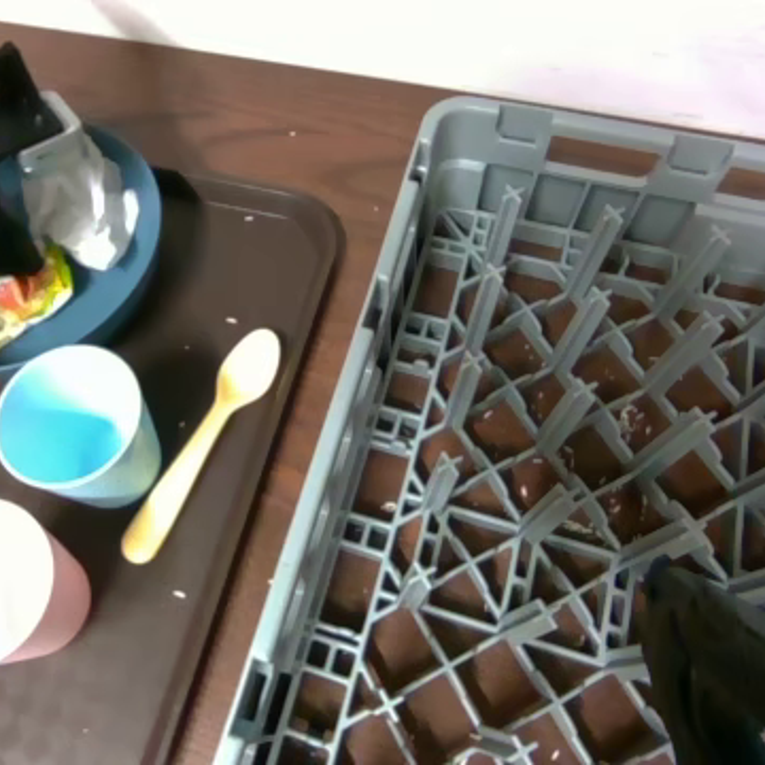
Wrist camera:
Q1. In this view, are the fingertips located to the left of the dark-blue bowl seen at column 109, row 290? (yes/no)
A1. No

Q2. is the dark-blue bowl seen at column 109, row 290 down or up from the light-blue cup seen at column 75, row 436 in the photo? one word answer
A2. Up

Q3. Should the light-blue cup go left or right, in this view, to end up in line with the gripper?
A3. Right

